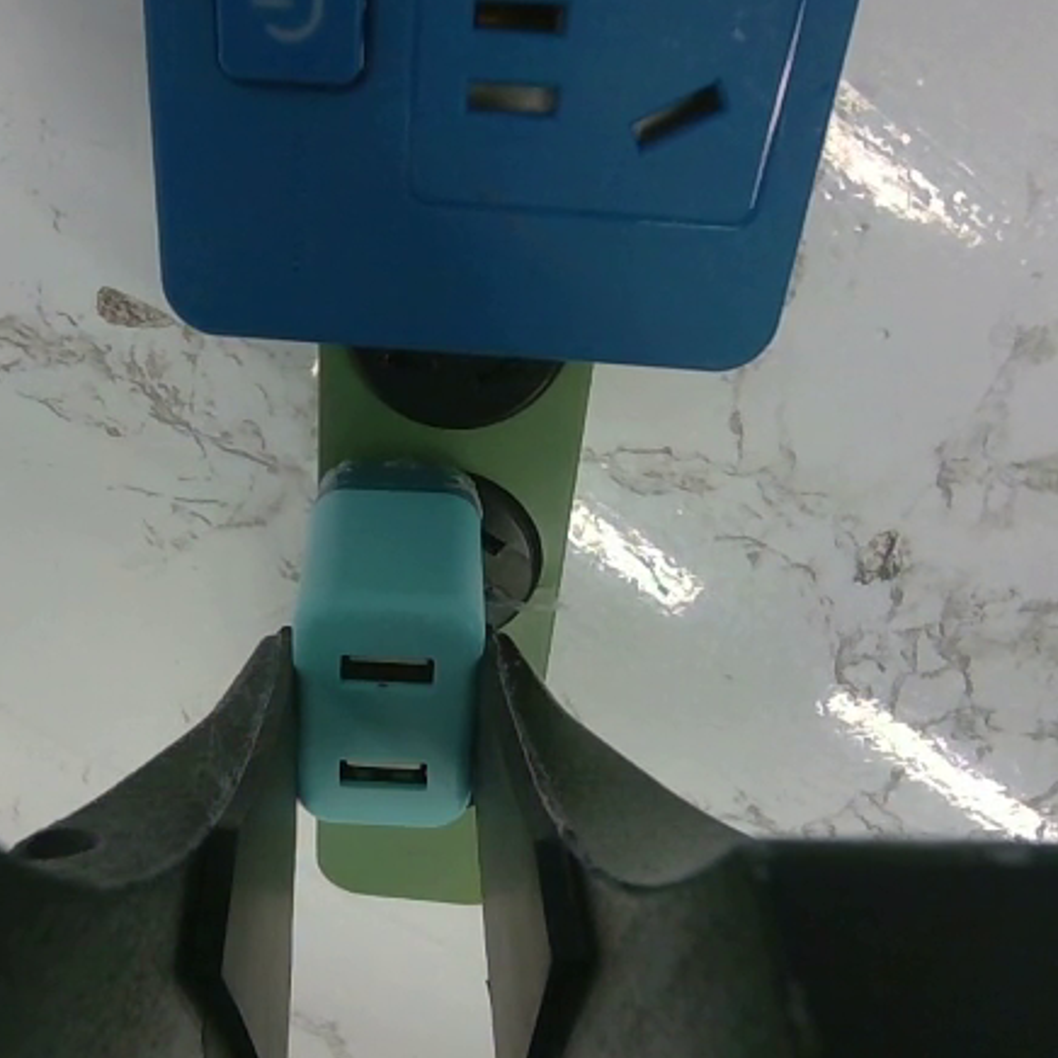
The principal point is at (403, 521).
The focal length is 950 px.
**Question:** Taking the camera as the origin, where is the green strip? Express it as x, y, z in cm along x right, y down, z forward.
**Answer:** (2.2, -1.2, 16.2)

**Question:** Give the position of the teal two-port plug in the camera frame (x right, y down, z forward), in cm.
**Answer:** (-0.2, 1.3, 12.4)

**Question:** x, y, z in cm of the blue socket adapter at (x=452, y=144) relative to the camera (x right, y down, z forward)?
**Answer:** (0.4, -3.2, 8.1)

